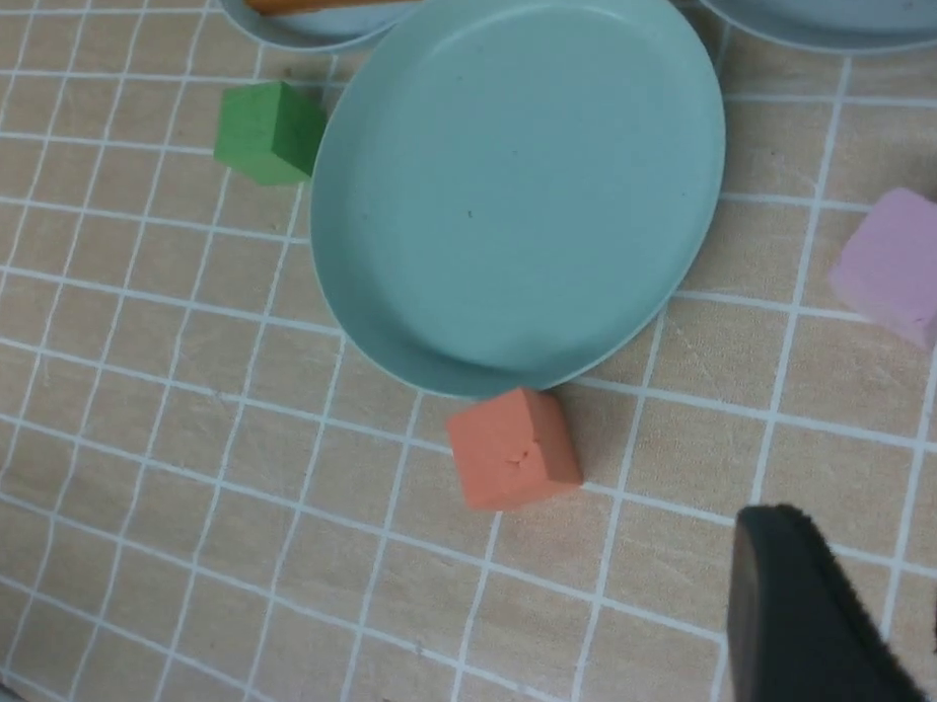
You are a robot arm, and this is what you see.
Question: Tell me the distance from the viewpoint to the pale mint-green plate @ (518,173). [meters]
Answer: approximately 0.399 m

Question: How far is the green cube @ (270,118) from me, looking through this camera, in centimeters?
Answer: approximately 42.9 cm

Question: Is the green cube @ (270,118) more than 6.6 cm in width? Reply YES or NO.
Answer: NO

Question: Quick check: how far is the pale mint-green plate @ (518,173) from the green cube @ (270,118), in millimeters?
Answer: approximately 123 mm

